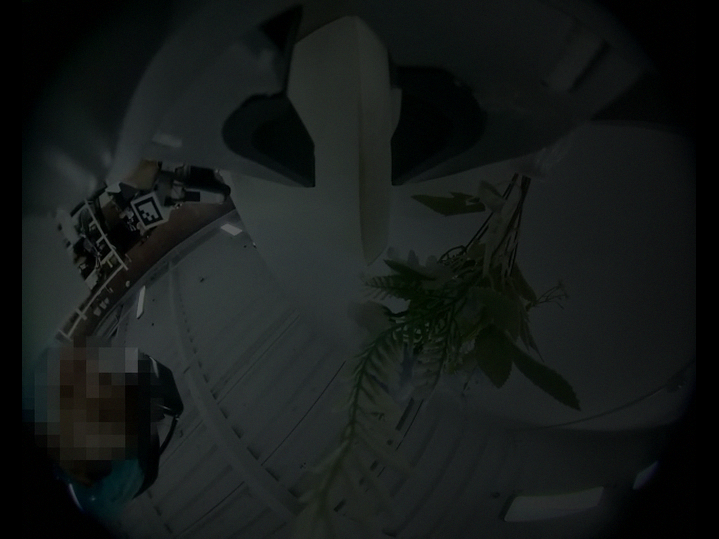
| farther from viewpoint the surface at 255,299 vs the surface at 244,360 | the surface at 255,299 |
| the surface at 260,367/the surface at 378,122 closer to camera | the surface at 378,122 |
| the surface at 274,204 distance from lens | 1.4 feet |
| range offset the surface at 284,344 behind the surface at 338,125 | 4.2 feet |
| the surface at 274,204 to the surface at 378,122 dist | 1.2 feet |
